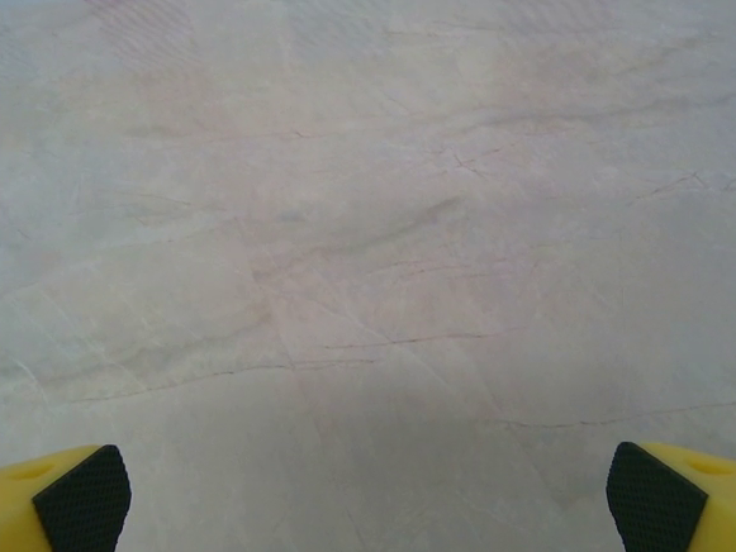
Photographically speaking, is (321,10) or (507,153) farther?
(321,10)

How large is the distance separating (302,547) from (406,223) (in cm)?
13.1

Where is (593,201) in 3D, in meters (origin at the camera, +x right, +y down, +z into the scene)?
(0.096, -0.031, 0.212)

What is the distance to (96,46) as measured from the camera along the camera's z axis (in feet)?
1.16

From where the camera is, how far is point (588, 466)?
149 millimetres

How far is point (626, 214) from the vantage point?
0.676 feet

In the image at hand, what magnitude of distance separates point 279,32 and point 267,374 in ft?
0.83

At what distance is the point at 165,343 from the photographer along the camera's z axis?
0.19m

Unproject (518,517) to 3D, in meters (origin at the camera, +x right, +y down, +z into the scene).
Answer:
(0.043, 0.070, 0.142)

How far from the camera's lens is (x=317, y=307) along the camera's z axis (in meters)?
0.20

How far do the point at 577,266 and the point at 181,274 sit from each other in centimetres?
16.2

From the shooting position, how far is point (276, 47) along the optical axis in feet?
1.06

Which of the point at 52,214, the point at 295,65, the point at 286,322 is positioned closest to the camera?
the point at 286,322

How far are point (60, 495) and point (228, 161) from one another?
0.678 ft

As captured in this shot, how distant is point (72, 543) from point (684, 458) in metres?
0.10

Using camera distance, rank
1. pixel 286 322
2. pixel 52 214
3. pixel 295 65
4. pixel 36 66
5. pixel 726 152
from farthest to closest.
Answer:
1. pixel 36 66
2. pixel 295 65
3. pixel 52 214
4. pixel 726 152
5. pixel 286 322

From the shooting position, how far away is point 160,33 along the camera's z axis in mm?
354

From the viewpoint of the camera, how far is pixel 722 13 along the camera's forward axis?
288 millimetres

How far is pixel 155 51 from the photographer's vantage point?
339 mm

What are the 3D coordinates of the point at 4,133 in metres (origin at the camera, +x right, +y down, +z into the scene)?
(-0.221, -0.087, 0.298)

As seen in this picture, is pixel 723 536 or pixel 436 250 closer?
pixel 723 536

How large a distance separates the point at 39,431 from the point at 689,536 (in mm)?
196

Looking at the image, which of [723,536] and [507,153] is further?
[507,153]
